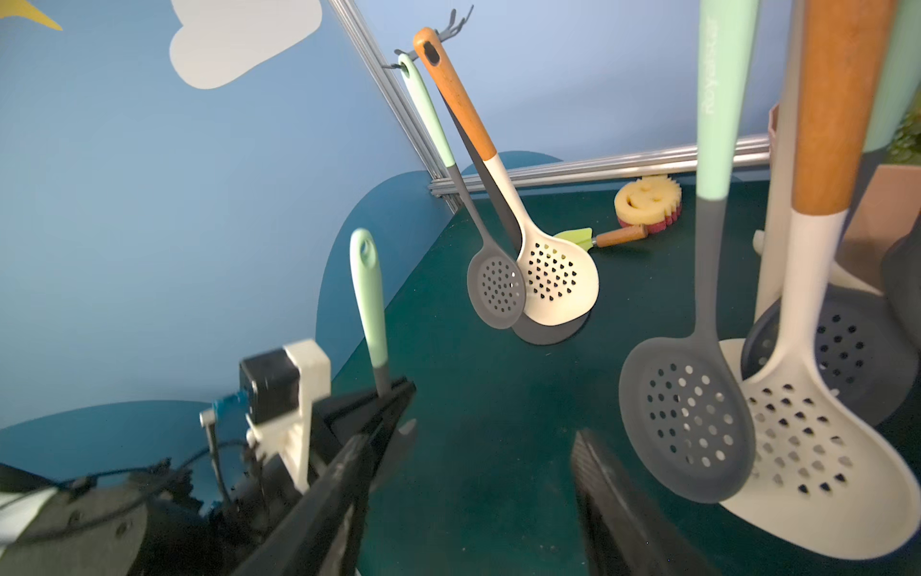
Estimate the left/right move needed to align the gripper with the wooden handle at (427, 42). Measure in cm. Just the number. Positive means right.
-3.8

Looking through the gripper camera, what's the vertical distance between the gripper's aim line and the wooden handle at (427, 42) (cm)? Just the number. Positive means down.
-12.7

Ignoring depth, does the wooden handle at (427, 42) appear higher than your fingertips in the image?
yes

